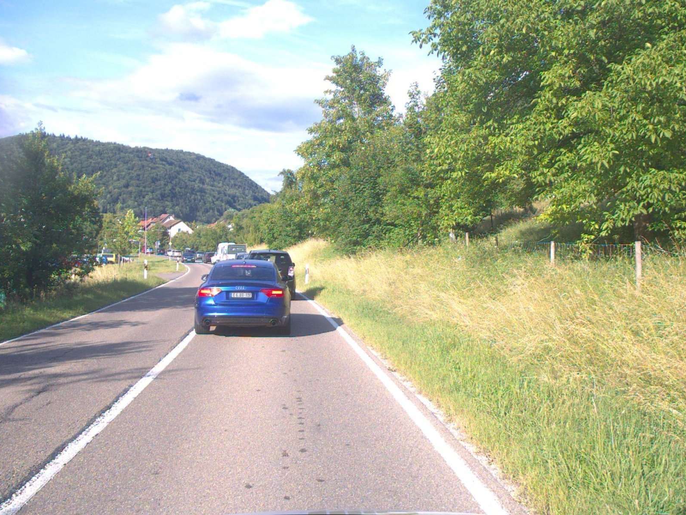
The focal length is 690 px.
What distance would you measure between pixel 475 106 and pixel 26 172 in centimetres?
1445

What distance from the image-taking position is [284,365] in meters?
9.76

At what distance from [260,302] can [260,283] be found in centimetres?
36

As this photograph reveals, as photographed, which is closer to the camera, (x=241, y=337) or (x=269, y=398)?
(x=269, y=398)

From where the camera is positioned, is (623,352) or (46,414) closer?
(46,414)

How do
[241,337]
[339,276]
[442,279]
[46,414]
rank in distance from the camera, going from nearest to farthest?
[46,414] < [241,337] < [442,279] < [339,276]

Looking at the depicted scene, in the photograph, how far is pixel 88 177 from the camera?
2294 cm

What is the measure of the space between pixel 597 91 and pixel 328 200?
3379 cm

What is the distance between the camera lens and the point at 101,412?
21.6ft

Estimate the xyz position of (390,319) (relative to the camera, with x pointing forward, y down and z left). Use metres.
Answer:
(14.62, 1.25, -1.01)

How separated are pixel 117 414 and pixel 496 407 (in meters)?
3.70

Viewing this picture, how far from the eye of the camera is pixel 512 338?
10258 millimetres

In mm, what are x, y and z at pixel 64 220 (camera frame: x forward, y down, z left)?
(23117, -1183, 9372)

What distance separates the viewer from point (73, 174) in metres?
22.7

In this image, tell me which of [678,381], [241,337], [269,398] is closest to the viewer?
[678,381]

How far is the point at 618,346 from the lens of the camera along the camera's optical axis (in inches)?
274

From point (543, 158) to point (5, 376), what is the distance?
12008mm

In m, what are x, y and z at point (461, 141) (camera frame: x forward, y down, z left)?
(17.09, -2.71, -2.93)

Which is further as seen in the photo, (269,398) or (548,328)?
(548,328)

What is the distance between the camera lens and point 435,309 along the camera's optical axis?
15764 mm

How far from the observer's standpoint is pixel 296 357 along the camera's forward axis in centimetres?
1035

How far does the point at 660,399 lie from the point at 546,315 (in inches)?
112

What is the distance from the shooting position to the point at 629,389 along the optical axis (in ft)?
19.5
